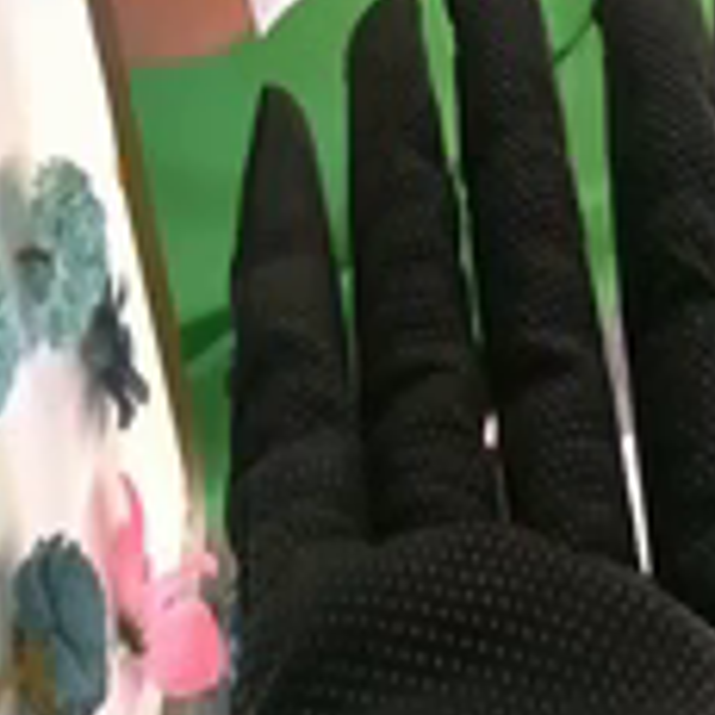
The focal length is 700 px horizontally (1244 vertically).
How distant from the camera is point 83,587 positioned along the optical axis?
27.6 cm

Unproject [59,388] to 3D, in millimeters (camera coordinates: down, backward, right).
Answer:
(6, -326, -124)

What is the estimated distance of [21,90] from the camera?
0.323m

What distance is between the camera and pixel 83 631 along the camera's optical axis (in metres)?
0.274

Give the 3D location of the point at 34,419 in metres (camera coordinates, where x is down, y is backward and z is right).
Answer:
(0.013, -0.303, -0.123)

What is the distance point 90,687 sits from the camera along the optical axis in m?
0.275

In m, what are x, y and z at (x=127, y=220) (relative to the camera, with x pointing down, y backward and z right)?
(-0.046, -0.438, -0.131)

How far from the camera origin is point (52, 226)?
0.301m

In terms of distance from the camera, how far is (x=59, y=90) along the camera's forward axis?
1.184ft

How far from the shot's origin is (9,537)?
0.276m

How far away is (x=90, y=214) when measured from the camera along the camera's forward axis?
311 mm

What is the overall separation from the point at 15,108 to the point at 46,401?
7.0 centimetres

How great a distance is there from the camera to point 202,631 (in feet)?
1.285
